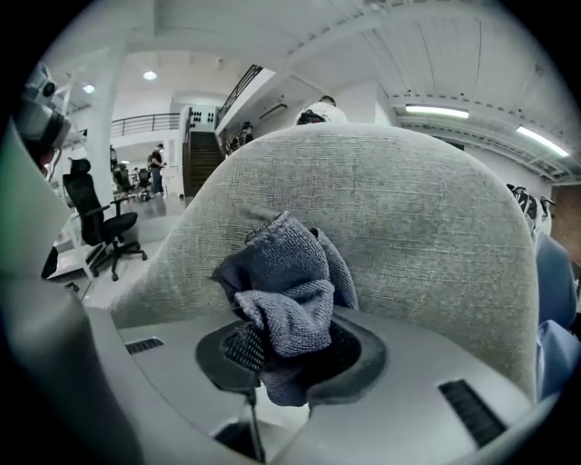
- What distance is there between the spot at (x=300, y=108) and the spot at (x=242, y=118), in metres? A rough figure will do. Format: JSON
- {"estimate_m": 2.1}
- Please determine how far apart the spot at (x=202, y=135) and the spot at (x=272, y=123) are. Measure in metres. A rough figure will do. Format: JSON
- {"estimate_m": 3.9}
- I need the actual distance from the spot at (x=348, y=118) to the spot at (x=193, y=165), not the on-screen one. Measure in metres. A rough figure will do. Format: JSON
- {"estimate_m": 4.6}
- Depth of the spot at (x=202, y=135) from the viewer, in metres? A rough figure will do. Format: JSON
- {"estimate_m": 5.0}
